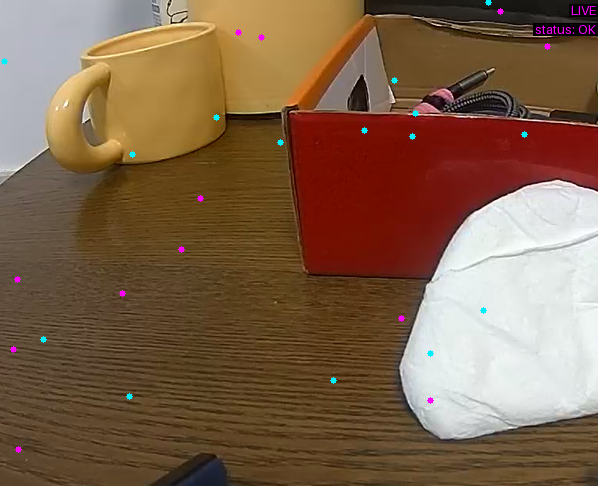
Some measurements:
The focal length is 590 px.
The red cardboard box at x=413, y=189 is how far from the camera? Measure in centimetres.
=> About 20.8cm.
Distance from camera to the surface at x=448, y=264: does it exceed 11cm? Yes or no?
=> Yes.
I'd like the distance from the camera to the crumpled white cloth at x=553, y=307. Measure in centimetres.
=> About 16.8cm.
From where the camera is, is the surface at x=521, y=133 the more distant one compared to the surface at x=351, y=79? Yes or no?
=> No.
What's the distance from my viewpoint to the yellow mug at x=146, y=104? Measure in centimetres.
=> About 36.1cm.
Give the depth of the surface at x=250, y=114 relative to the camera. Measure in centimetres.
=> About 44.0cm.
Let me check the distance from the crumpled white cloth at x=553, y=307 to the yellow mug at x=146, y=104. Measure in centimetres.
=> About 28.4cm.
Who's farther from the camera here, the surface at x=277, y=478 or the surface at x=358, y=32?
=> The surface at x=358, y=32.
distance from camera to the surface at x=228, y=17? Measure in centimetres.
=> About 40.0cm.
